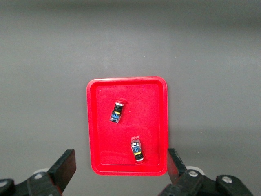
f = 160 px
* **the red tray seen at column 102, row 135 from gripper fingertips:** 41.4 centimetres
